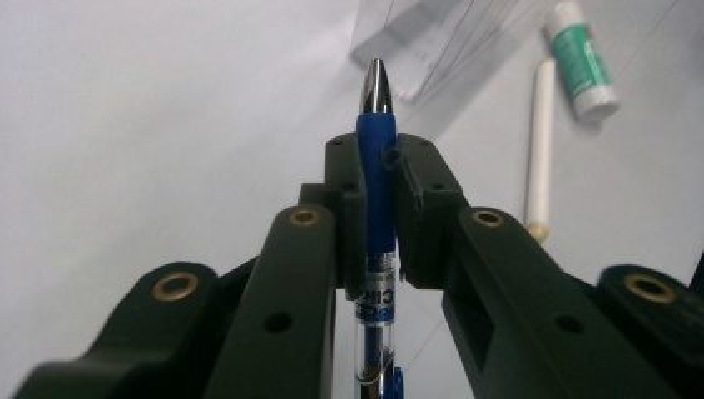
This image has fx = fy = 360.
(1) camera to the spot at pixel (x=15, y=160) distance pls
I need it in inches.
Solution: I'd say 7.1 inches.
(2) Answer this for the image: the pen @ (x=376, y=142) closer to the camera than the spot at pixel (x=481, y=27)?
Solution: yes
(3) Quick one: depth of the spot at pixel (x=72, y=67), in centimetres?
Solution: 20.7 centimetres or so.
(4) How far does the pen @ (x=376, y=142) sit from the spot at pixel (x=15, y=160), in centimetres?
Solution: Roughly 19.2 centimetres.
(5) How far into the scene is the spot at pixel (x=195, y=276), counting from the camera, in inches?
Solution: Its depth is about 2.6 inches.
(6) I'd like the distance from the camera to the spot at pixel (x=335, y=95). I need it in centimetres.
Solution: 23.3 centimetres.
